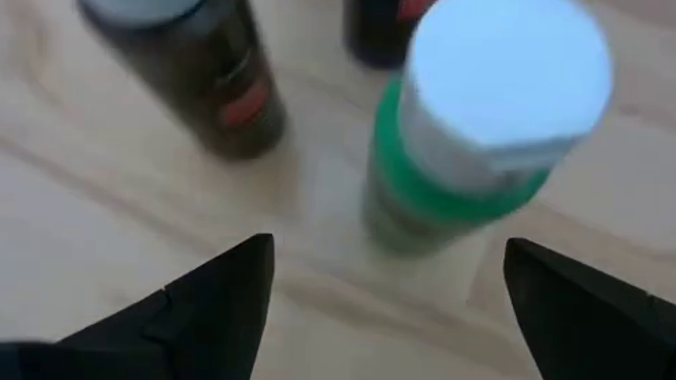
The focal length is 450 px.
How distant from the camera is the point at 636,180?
15.7 cm

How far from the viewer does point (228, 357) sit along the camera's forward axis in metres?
0.080

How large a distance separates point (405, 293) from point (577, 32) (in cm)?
10.5

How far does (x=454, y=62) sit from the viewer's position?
6.0 cm

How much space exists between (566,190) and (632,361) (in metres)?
0.101

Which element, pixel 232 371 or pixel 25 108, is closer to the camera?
pixel 232 371

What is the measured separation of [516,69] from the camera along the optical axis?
0.060 meters

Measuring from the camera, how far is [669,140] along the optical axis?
160 mm

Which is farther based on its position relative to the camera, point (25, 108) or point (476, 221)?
point (25, 108)

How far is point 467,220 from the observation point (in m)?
0.080

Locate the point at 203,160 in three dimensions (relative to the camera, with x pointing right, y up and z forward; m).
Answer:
(-0.048, 0.010, 0.161)

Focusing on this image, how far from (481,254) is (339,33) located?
0.321 ft

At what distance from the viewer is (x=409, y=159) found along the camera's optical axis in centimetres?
7.5

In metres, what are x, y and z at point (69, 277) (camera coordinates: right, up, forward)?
(-0.089, -0.029, 0.152)

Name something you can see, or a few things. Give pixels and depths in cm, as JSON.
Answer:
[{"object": "green paint bottle", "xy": [481, 134], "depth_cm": 5.9}]

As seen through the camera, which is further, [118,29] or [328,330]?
[328,330]

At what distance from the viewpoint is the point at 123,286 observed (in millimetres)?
151

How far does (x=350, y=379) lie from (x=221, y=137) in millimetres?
85
